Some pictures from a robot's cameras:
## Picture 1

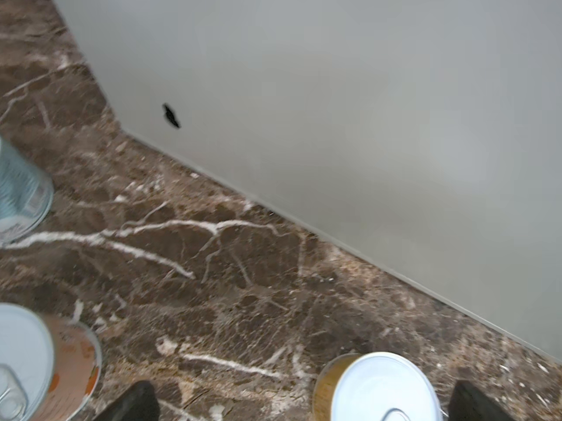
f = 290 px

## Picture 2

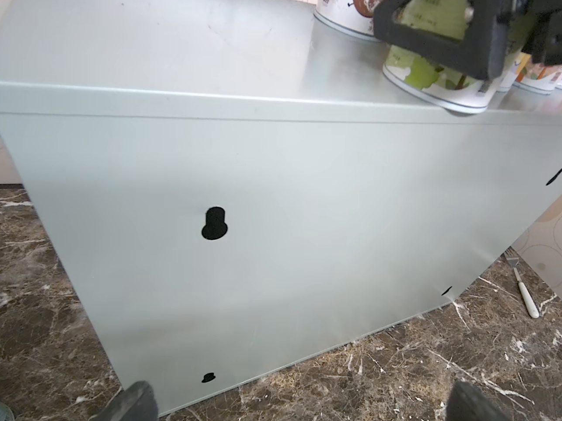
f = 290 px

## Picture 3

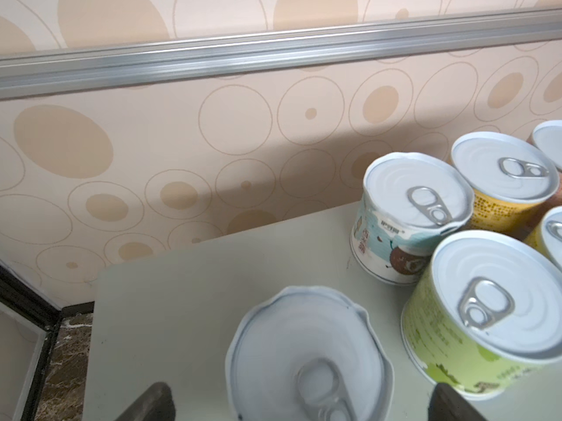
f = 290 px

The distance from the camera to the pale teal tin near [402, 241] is 19.3 centimeters.
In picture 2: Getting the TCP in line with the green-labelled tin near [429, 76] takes 7.8 centimeters to the right and 8.7 centimeters up.
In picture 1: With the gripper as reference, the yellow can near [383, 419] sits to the right.
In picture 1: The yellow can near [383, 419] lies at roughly 19.0 centimeters from the camera.
